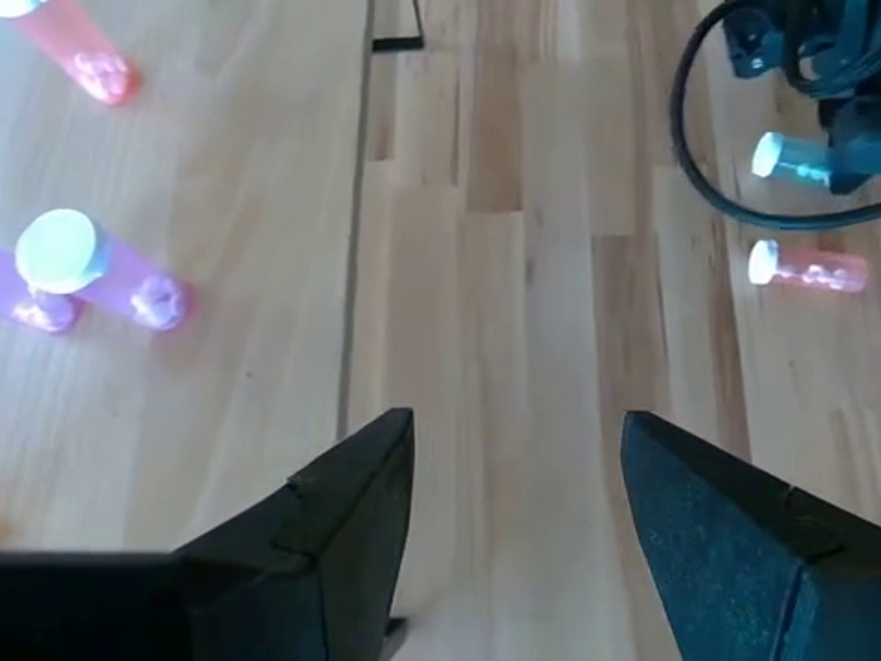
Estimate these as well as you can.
1. Do you agree or disagree: the gripper isn't to the left of the pink medicine bottle at 114,81 in the wrist camera image.
A. disagree
B. agree
B
2. Which way, right or left, would I slide the gripper in a photo edit to move it toward the white cap at 61,248?
A. left
B. right
A
3. A crop window starts centred on the image; to move it farther from the white cap at 61,248, should it slide right or left?
A. left
B. right
B
4. Would someone who claims the pink medicine bottle at 114,81 lies right of the image centre be mistaken?
A. no
B. yes
B
